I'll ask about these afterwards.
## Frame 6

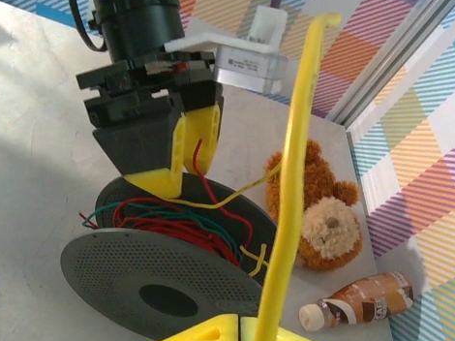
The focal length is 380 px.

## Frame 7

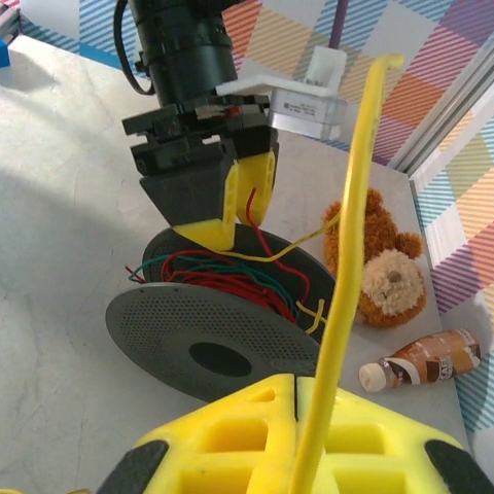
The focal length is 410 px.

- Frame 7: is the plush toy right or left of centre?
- right
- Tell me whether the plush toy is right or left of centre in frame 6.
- right
